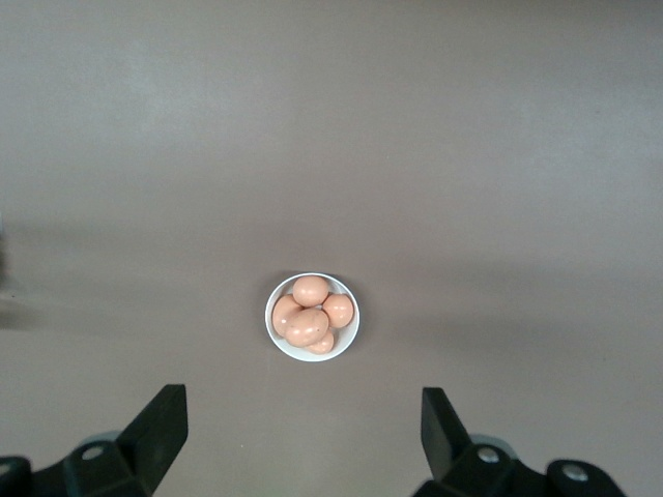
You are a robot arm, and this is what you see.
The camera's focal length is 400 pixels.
Q1. For alignment with the egg bowl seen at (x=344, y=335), would you move the gripper left or right?
A1. right

Q2. how far do I still have to push forward to be even with the egg bowl
Give it in cm.
A2. 35.0

